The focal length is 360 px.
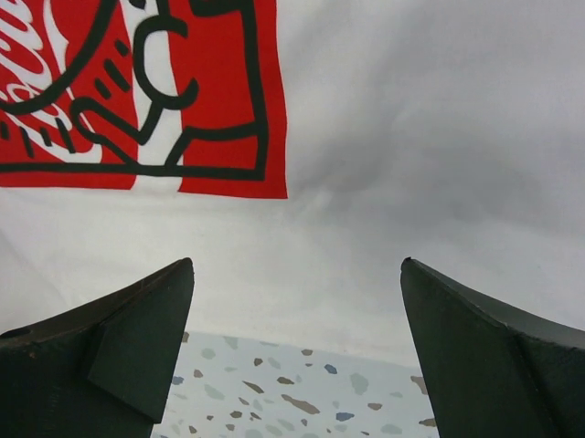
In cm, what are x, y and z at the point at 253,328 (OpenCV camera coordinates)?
(-3.3, 7.5, 25.9)

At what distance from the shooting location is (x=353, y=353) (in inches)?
9.53

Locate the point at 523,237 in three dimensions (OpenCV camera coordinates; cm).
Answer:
(11.0, 0.6, 17.5)

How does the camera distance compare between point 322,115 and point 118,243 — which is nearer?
point 322,115

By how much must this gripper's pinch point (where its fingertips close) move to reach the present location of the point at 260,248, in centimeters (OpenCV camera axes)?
(-2.3, -0.3, 7.5)

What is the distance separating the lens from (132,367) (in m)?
0.094

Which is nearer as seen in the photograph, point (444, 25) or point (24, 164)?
point (444, 25)

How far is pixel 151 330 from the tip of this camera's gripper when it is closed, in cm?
6.2

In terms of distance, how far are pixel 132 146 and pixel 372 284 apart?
0.166 metres

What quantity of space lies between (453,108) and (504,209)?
0.181 feet

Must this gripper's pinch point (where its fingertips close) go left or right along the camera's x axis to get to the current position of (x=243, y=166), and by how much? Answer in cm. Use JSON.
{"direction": "left", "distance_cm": 3.0}

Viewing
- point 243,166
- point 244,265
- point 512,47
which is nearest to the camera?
point 512,47

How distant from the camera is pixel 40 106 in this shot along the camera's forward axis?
0.224 meters

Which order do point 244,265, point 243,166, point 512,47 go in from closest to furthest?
point 512,47
point 243,166
point 244,265

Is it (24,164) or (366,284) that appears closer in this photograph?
(366,284)

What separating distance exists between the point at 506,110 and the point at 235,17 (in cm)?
12.9

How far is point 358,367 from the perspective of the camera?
0.246 m

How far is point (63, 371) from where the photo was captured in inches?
2.65

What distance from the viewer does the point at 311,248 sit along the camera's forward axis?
21.4 cm

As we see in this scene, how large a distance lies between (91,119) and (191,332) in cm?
16.8

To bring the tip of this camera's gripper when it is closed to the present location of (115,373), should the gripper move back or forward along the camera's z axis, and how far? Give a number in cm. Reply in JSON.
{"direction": "back", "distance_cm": 6.3}

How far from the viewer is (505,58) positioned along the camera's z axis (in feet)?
0.475

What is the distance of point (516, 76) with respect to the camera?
0.146 metres

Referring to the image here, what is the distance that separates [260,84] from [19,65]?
0.155 meters

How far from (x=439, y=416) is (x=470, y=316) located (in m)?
0.041

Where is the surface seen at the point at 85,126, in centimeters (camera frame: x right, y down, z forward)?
(-13.3, -6.1, 22.1)

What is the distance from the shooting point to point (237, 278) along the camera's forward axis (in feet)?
0.793
